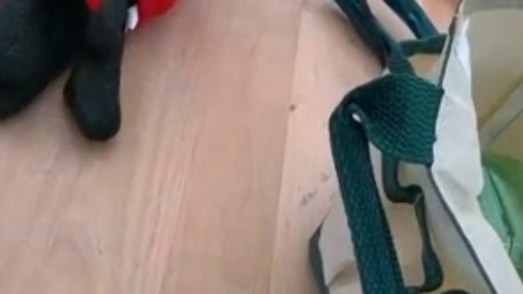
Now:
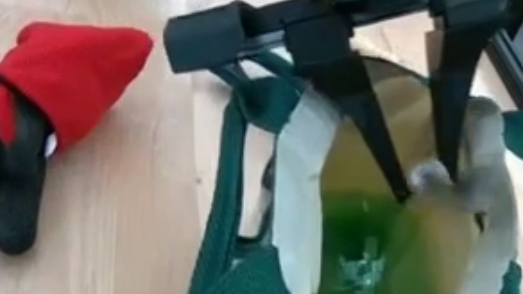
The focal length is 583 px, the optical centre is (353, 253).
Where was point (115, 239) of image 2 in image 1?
[192, 150]
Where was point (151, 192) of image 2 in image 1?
[239, 108]
